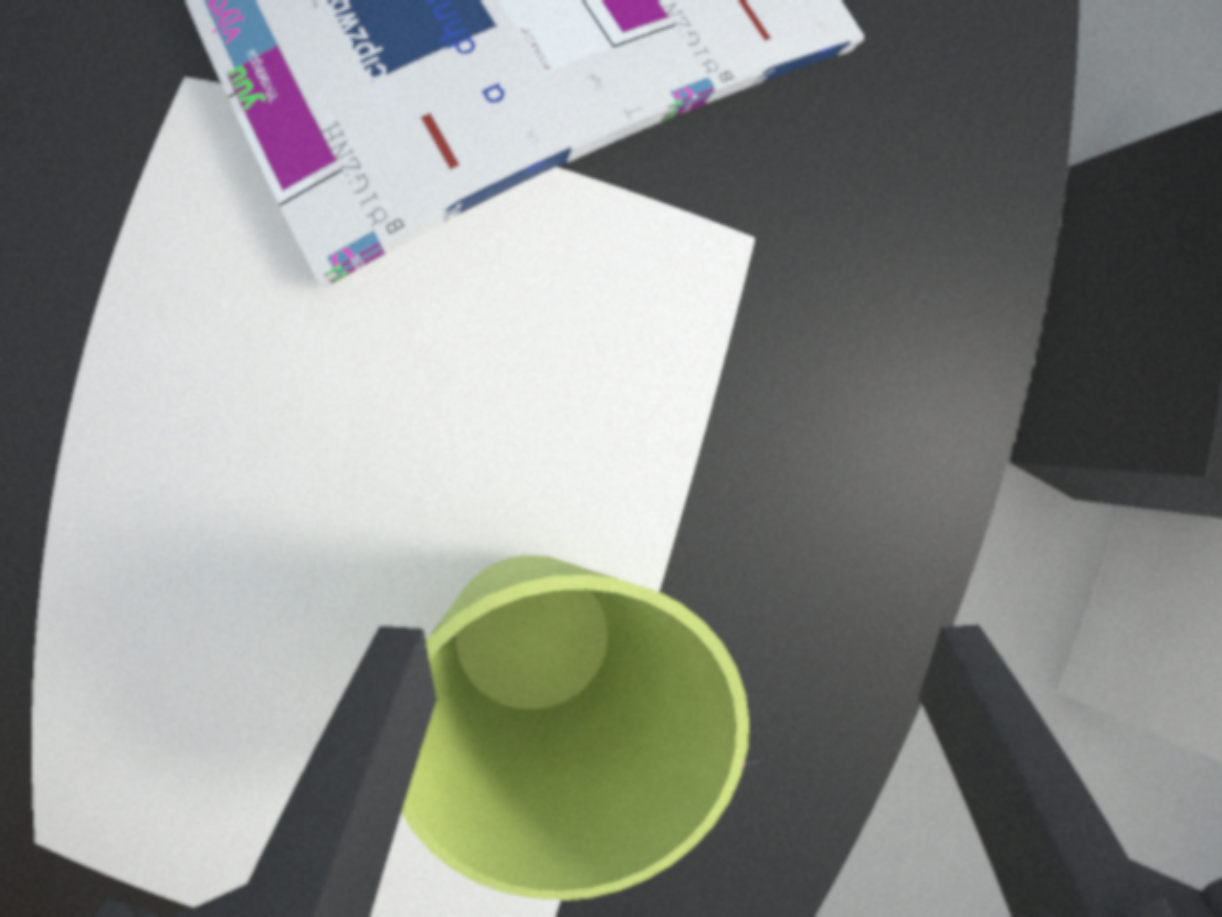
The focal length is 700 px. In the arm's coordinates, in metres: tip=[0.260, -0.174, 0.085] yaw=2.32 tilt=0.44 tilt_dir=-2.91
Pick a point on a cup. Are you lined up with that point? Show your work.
Cup: at (573, 732)
Spot straight below the gripper: (607, 588)
Gap right in the picture ≈ 0.000 m
Gap up in the picture ≈ -0.063 m
Picture right, in the arm's axes = (cos(yaw), sin(yaw)) = (cos(2.32), sin(2.32)) = (-0.681, 0.732)
Picture up, in the arm's axes = (-sin(yaw), cos(yaw)) = (-0.732, -0.681)
Move = gap right * picture right + gap up * picture up = 0.000 * (-0.681, 0.732) + (-0.063) * (-0.732, -0.681) = (0.046, 0.043) m
Goal = tip + move = (0.260, -0.174) + (0.046, 0.043) = (0.306, -0.131) m
Distance to move = sqrt(0.046^2 + 0.043^2) = 0.063 m
Lined up (within 0.02 m)? 0.063 >= 0.02, so no
